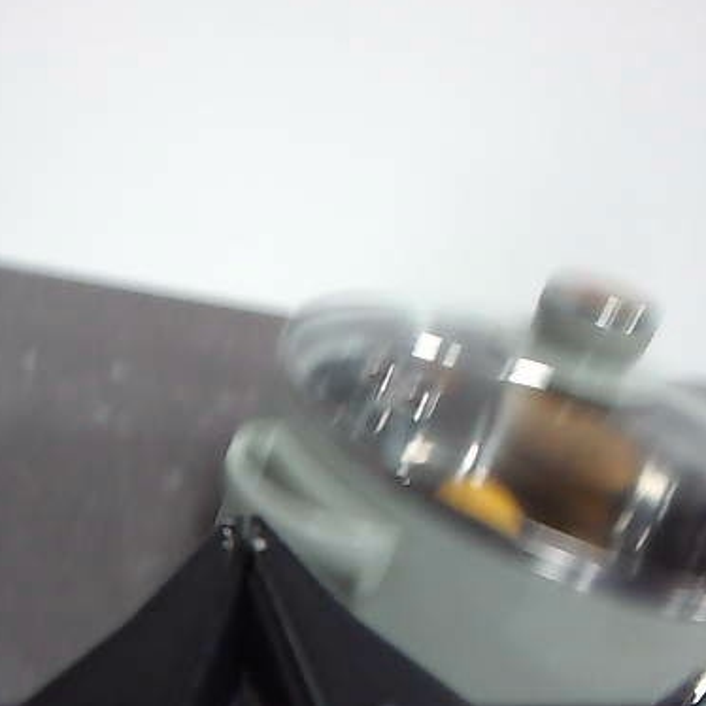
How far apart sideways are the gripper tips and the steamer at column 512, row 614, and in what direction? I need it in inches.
right 3.3 inches
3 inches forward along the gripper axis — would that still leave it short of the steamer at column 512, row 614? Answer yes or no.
yes
